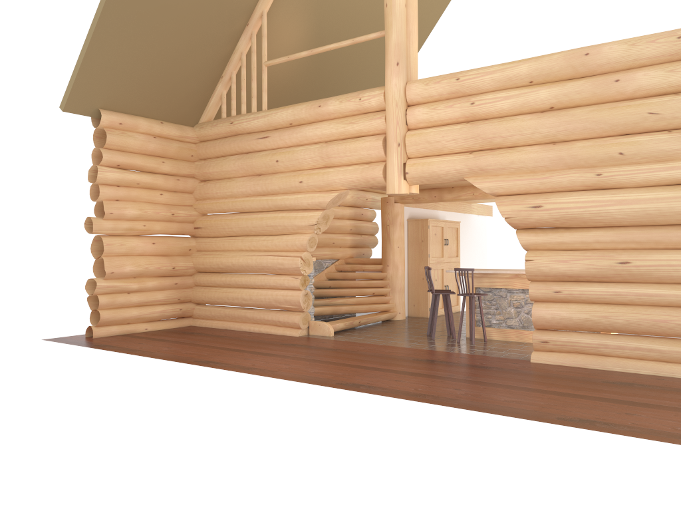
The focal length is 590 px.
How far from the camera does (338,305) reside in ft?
43.0

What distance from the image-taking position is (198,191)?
13.0 meters

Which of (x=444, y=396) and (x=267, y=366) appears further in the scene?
(x=267, y=366)

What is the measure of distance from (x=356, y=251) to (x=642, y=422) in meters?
9.79

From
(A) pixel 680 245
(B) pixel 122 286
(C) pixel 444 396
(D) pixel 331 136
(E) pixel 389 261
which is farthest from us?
(E) pixel 389 261

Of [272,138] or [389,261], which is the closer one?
[272,138]

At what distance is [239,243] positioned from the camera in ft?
40.6

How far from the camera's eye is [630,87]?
7.93 metres

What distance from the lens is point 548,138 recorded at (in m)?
8.57

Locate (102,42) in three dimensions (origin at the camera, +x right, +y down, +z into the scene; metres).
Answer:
(-4.22, -3.78, 10.46)

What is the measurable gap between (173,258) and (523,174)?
24.7 ft

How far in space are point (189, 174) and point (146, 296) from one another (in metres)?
2.82

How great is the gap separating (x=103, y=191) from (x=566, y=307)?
8532 mm

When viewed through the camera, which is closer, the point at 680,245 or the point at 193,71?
the point at 680,245

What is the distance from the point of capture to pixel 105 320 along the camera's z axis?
1135 centimetres

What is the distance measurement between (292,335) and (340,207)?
13.9ft

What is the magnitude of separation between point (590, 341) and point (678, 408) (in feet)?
7.07

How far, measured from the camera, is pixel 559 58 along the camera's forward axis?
27.7 feet

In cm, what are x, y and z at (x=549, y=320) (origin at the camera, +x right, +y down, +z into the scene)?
(301, 93, 850)

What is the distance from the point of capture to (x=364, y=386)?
7122mm

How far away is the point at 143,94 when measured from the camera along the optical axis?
11.7 meters

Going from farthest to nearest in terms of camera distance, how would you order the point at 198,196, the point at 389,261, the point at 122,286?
1. the point at 389,261
2. the point at 198,196
3. the point at 122,286

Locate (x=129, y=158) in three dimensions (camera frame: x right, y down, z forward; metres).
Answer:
(-4.18, -1.93, 11.68)
